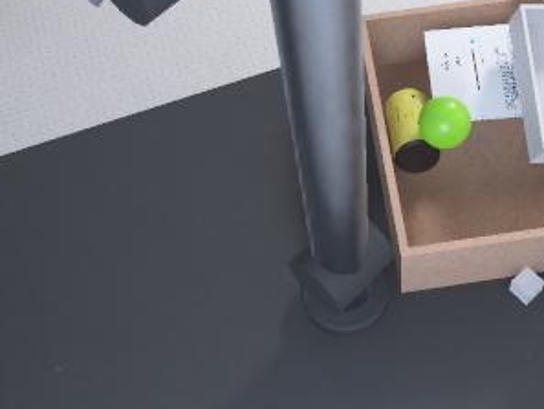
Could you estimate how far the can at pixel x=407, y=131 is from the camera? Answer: 4.0 ft.
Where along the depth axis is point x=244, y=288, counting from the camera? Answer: 4.0 ft.
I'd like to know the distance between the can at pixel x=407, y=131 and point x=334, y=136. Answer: 1.5 ft.
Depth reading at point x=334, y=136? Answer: 2.5 ft.
